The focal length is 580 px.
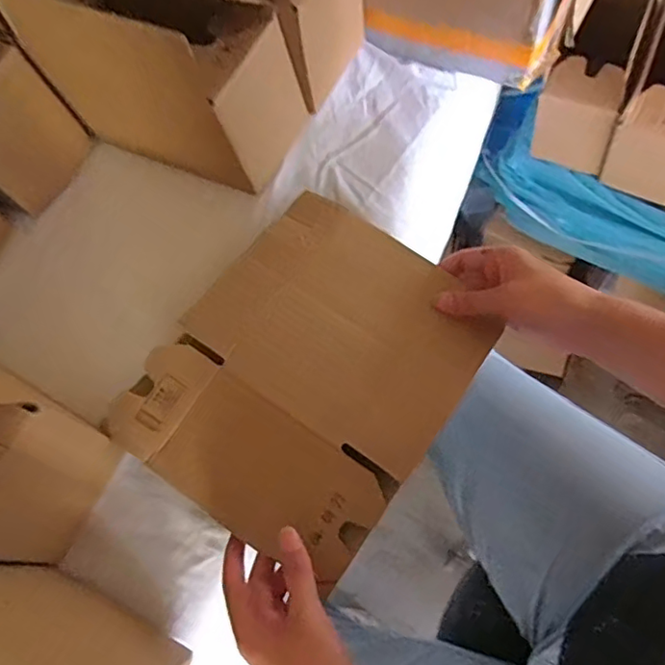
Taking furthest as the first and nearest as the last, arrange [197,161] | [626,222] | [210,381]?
[626,222], [197,161], [210,381]

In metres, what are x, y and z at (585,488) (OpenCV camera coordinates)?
(0.225, 0.139, 0.493)

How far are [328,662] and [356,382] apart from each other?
7.44 inches

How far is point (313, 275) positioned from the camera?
0.467m

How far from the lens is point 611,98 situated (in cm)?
66.5

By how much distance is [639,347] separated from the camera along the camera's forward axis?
39.6cm

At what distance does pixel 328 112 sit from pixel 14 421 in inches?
14.96

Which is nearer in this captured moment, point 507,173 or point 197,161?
point 197,161

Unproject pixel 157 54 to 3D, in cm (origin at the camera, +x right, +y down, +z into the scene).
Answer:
(-11.5, -18.2, 40.4)

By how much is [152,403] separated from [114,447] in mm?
42

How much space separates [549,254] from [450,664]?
712 millimetres

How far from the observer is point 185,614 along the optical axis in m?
0.417

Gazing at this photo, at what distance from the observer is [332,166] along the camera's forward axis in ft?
1.772

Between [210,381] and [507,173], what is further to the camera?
[507,173]

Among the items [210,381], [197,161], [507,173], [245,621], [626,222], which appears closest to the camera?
[245,621]

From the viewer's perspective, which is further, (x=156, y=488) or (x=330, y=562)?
(x=156, y=488)

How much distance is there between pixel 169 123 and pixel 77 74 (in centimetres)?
7.7

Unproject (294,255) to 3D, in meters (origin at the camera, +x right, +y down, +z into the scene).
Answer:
(-0.031, -0.061, 0.476)

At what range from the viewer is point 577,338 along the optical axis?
1.365 ft

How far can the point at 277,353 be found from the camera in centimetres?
43.7

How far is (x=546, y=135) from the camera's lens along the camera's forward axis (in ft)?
2.441

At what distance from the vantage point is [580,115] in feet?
2.269

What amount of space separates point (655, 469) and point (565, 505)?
0.094 m
